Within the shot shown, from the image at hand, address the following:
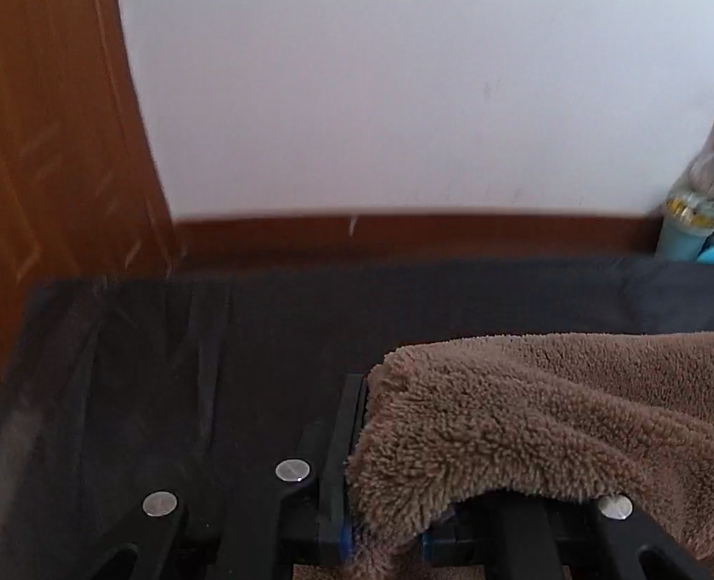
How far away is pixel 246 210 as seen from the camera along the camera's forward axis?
1549 millimetres

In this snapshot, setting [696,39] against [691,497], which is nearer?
[691,497]

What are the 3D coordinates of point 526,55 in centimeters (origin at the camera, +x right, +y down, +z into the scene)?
(48.8, -68.3, 108.4)

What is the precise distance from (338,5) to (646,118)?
104.0 cm

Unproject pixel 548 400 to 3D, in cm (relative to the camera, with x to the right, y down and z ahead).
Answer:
(3.9, 2.3, 8.1)

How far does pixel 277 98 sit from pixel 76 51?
680 mm

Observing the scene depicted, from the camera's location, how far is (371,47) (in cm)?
113.0

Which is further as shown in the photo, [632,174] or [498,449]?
[632,174]

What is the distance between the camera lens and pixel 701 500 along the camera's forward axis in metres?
0.07

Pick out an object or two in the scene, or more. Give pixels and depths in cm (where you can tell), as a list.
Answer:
- black tabletop (257,343)
- brown fleece garment (628,425): 7.6 cm

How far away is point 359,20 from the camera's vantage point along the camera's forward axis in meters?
1.08

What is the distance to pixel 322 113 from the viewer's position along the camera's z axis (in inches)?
50.29

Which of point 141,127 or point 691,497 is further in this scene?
point 141,127

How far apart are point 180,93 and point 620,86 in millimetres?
1419

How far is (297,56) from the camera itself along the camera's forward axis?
116.5 cm

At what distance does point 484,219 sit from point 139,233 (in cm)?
120.3

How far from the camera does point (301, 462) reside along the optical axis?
80 millimetres

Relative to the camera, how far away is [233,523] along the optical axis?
64 millimetres
